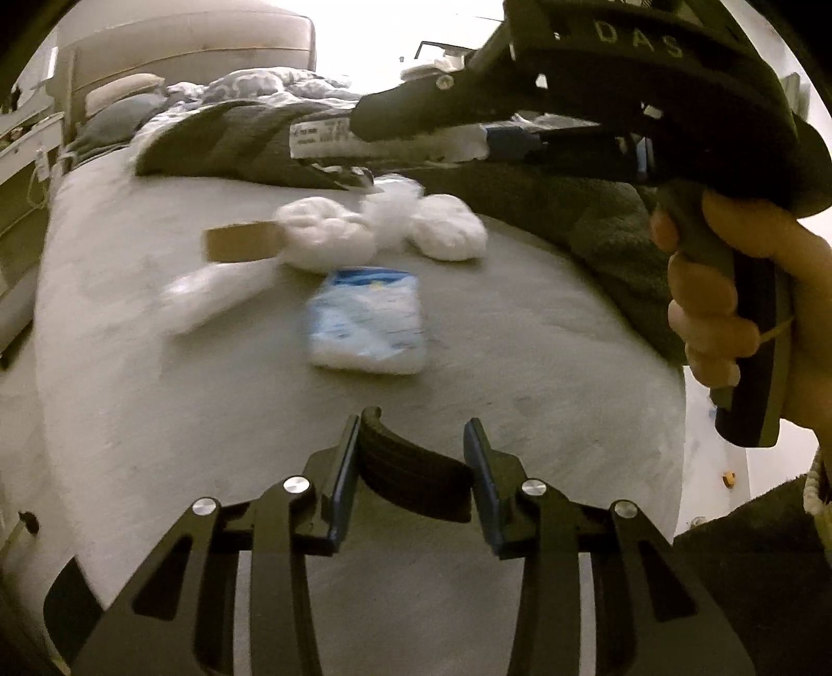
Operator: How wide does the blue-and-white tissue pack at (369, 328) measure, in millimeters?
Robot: 59 mm
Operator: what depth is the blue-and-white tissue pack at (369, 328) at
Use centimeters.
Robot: 15.3 cm
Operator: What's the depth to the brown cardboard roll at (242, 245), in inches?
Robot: 5.5 in
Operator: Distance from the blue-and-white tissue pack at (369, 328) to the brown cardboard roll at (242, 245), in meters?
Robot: 0.079 m
